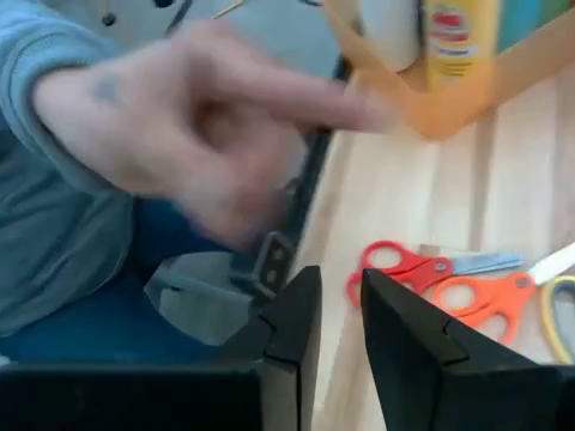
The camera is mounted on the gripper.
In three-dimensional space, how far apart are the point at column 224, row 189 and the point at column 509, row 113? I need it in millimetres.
291 millimetres
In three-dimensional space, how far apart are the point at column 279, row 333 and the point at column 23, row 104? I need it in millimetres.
188 millimetres
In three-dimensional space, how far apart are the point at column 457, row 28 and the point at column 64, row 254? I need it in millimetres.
435 millimetres
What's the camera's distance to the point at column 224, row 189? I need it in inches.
5.6 inches
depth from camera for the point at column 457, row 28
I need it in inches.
10.3 inches
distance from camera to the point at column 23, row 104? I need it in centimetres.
18.9 centimetres
